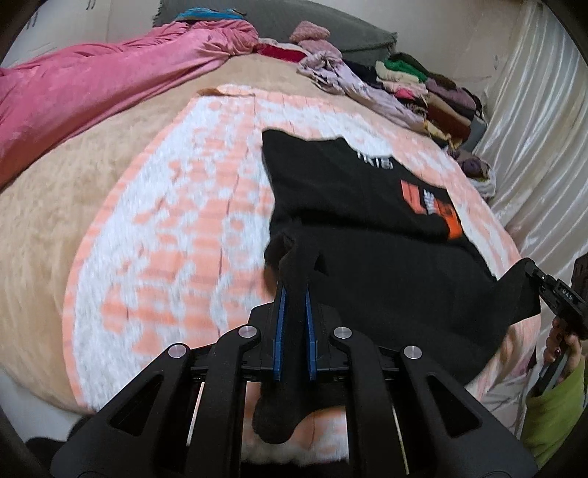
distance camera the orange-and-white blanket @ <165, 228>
I'd say 19.8 cm.

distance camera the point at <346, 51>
I'd say 144.4 cm.

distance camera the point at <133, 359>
I'd say 11.7 cm.

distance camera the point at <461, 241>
I'd say 32.7 cm.

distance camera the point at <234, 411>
I'd say 4.2 cm.

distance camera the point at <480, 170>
I'd say 123.1 cm.

